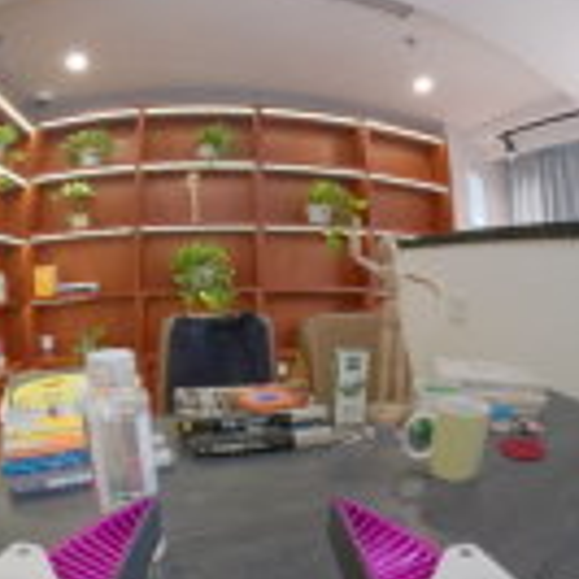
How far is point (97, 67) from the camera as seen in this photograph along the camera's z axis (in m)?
1.85

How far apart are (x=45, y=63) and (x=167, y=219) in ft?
4.69

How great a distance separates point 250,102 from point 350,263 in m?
1.41

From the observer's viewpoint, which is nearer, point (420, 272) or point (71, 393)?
point (71, 393)

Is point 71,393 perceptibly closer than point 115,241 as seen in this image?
Yes

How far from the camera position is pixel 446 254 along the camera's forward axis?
50.28 inches

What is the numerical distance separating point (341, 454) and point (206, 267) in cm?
200.5

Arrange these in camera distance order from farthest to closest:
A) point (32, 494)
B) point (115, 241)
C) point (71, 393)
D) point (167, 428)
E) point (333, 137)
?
point (333, 137) > point (115, 241) > point (167, 428) > point (71, 393) > point (32, 494)

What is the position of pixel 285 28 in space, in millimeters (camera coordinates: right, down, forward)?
(33, -1467, 1726)

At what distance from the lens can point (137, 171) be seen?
2271mm

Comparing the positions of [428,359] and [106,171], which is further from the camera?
[106,171]

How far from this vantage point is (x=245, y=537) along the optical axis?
1.012ft

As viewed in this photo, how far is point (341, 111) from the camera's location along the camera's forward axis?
2.73 meters

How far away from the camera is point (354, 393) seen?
0.62 meters

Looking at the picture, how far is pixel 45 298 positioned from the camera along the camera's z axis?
219.3 centimetres

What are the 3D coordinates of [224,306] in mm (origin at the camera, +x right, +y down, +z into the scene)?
(-413, 106, 2398)

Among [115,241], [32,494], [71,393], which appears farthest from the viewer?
[115,241]

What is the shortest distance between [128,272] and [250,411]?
2.20 m

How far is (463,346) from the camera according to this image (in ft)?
3.86

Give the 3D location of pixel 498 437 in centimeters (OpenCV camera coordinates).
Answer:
(36.6, 23.1, 54.0)

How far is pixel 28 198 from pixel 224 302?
1.56 metres

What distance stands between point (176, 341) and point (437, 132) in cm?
285.5

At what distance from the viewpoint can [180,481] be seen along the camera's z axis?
1.362 ft
